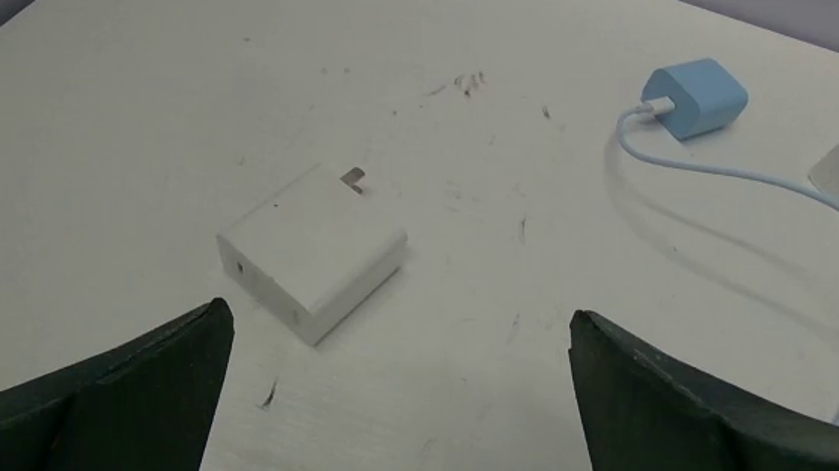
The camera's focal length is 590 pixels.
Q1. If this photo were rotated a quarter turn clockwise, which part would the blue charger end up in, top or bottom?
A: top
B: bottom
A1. B

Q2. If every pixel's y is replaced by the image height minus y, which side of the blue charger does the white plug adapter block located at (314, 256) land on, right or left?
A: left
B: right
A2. A

